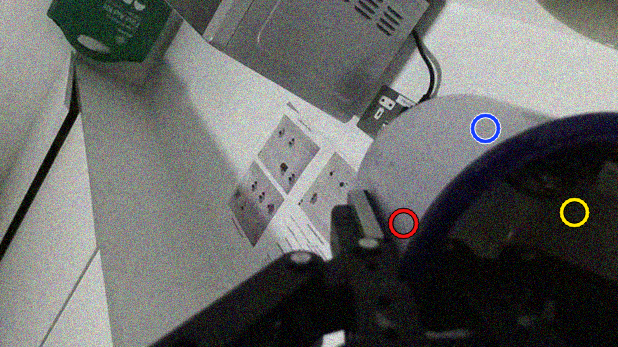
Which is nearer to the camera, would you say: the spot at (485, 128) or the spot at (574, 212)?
The spot at (485, 128)
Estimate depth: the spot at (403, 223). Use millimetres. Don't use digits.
One hundred thirty-six millimetres
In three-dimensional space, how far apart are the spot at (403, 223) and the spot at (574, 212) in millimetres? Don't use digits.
Eighty-one millimetres
